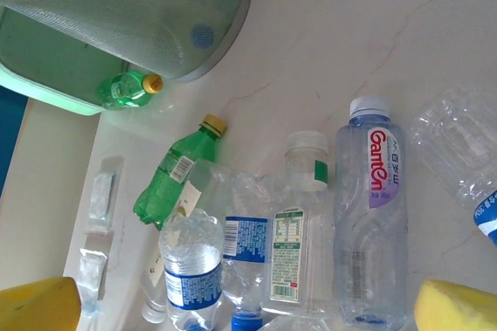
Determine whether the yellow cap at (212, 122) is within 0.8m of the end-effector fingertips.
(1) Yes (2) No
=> (1) Yes
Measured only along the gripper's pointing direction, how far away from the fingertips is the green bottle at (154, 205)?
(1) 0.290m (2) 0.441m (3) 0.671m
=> (1) 0.290m
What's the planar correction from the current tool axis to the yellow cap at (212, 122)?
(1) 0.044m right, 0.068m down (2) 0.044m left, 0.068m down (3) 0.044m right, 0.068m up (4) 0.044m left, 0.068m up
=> (2) 0.044m left, 0.068m down
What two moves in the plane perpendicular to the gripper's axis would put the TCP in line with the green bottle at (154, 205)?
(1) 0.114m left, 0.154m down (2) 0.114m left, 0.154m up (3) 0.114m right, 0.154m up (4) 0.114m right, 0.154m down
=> (1) 0.114m left, 0.154m down
